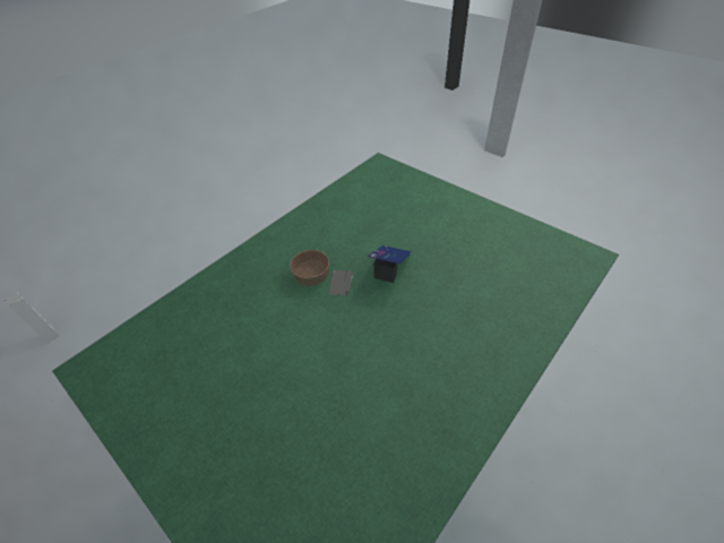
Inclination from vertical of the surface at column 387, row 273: 1 deg
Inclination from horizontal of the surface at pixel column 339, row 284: 0 deg
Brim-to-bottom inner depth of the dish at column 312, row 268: 3 cm
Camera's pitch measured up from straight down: 43 deg
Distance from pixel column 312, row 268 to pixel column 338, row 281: 9 cm
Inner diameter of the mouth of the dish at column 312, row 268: 10 cm
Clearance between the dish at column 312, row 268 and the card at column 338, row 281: 1 cm
